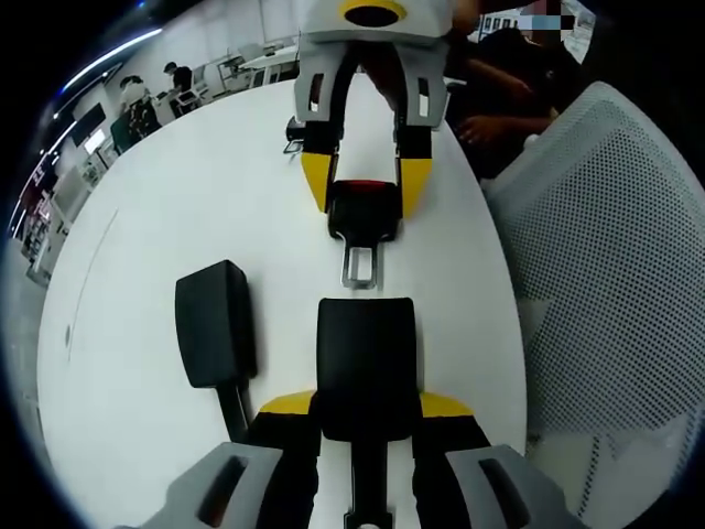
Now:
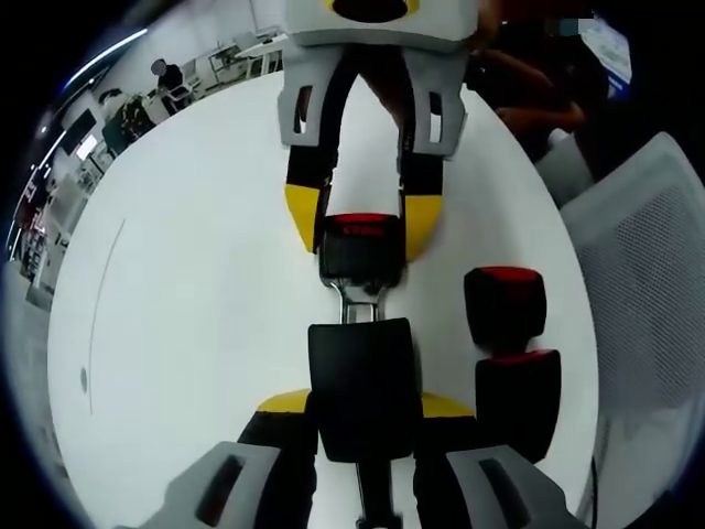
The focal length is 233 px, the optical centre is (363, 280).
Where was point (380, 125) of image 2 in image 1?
hidden
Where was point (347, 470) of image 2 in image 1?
[215, 400]
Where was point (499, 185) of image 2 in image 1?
hidden
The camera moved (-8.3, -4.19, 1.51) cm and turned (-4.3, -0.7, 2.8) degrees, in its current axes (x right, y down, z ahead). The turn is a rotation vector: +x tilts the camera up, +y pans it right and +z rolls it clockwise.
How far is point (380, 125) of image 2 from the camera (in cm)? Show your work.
In image 1: hidden, so can't triangulate
Depth ≈ 22.3 cm
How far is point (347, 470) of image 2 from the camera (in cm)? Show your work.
In image 1: (215, 400)
Lens distortion: too large to triangulate
Depth ≈ 10.9 cm
